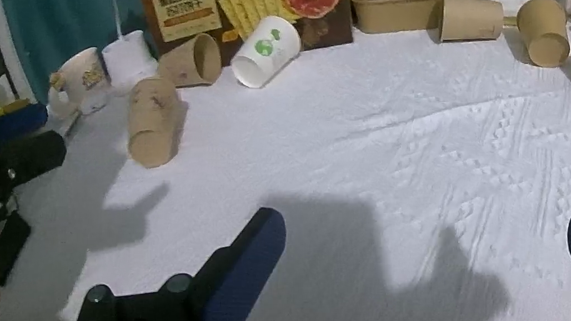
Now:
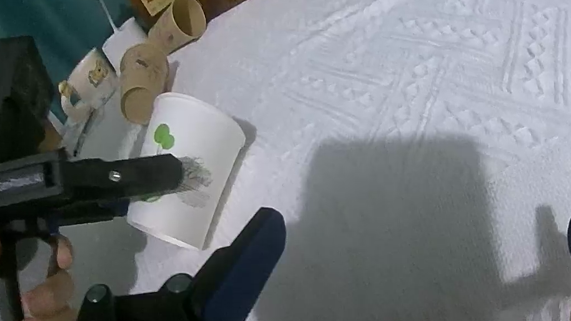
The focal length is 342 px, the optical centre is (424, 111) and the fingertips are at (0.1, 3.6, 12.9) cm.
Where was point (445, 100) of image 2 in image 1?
[489, 241]
